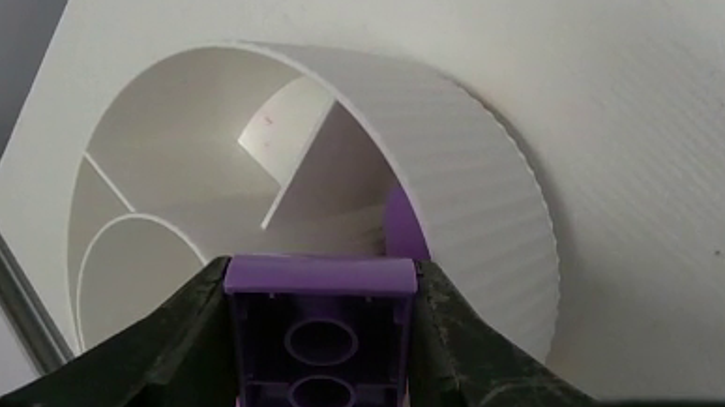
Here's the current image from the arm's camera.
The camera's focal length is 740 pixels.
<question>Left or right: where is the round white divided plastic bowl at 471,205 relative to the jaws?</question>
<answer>right</answer>
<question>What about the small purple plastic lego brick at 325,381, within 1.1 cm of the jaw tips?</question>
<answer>no</answer>
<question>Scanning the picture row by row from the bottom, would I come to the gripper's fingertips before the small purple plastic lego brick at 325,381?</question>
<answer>no</answer>
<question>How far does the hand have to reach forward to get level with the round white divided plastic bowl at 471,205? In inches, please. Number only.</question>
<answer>1.3</answer>
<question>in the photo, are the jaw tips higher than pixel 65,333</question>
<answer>yes</answer>
